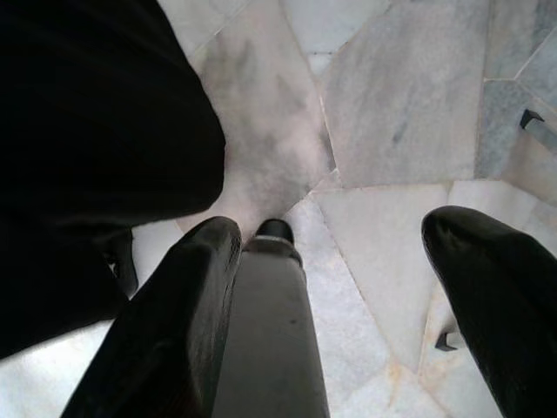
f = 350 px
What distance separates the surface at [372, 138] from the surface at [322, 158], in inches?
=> The 3D distance between the surface at [372, 138] and the surface at [322, 158] comes to 3.7 inches.
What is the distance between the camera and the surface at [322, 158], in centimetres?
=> The depth of the surface at [322, 158] is 61.8 centimetres.
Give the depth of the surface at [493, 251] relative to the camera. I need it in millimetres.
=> The distance between the lens and the surface at [493, 251] is 71 millimetres.
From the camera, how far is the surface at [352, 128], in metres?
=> The z-distance from the camera to the surface at [352, 128] is 0.613 metres.
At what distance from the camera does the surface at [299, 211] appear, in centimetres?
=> Seen from the camera, the surface at [299, 211] lies at a depth of 62.4 centimetres.
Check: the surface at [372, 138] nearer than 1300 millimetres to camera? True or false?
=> true
